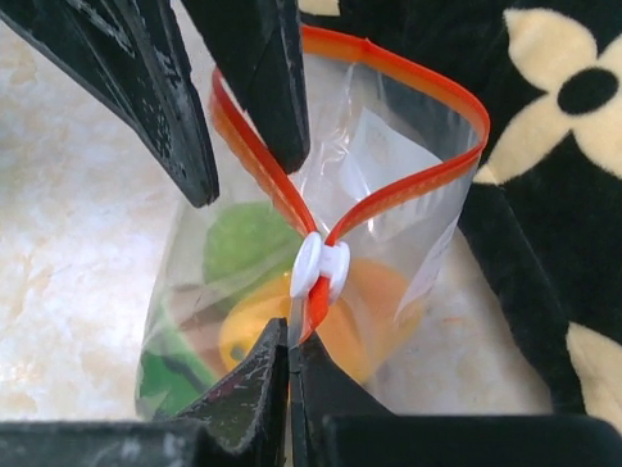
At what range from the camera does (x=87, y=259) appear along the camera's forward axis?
1.339 feet

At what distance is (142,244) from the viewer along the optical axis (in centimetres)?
42.0

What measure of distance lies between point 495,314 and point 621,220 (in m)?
0.132

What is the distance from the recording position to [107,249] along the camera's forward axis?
41.5 cm

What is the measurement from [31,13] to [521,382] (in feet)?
1.211

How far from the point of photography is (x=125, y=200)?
445mm

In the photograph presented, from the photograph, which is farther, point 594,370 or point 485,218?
point 485,218

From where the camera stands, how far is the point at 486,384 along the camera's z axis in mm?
365

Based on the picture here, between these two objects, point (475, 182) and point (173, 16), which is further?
point (475, 182)

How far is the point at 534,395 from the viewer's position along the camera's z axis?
0.362 meters

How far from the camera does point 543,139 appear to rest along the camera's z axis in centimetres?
33.7

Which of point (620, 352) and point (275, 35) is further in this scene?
point (620, 352)

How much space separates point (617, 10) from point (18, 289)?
467 mm

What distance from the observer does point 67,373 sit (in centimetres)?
35.3

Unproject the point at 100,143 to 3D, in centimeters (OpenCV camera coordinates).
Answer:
(-20.2, -8.6, 48.3)

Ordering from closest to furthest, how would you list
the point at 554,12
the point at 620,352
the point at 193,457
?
the point at 193,457
the point at 620,352
the point at 554,12

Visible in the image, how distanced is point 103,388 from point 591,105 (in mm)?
376

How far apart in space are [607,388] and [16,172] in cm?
49.6

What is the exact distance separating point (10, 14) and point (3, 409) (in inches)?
12.04

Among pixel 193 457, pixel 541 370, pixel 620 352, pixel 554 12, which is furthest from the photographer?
pixel 554 12

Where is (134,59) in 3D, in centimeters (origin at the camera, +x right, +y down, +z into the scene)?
(-3.9, -3.8, 11.1)

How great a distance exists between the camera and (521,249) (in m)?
0.342

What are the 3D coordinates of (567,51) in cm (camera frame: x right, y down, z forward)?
(16.7, -11.8, 33.4)
